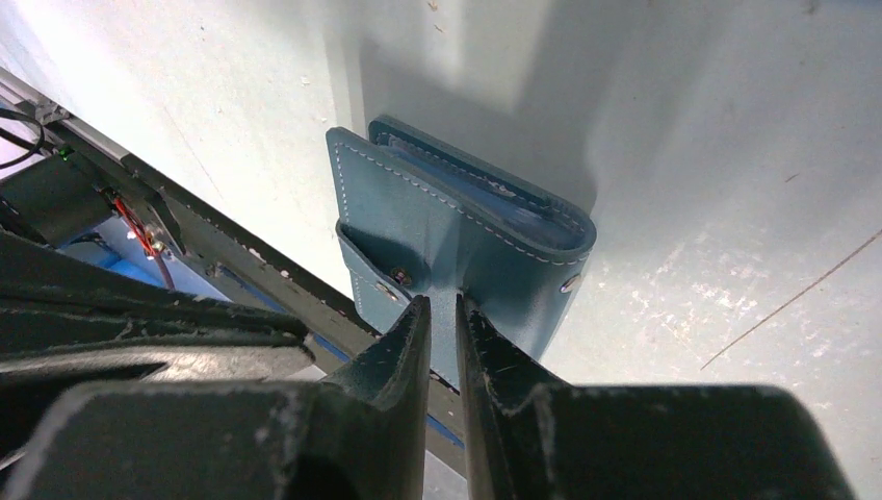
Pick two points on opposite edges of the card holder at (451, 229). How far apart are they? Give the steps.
Actual span: about 7.9 cm
Opposite edges: (339, 211), (561, 317)
Span in pixels = sqrt((561 - 339)^2 + (317 - 211)^2) = 246 px
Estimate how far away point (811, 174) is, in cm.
7.7
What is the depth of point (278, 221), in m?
0.230
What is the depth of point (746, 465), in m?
0.031
